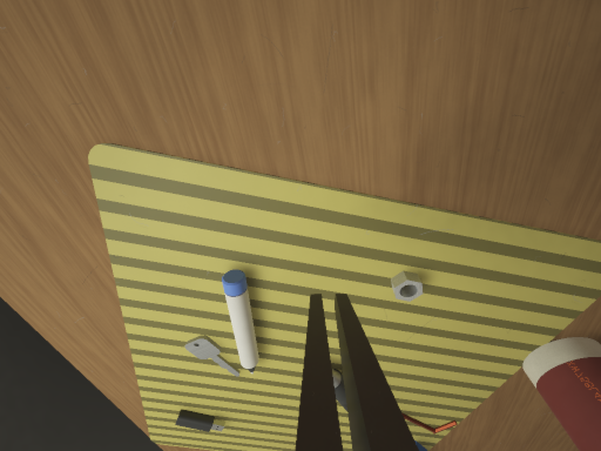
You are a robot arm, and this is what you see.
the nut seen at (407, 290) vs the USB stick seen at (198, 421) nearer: the nut
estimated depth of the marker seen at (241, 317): 17.1 centimetres
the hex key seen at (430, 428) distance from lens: 26.6 centimetres
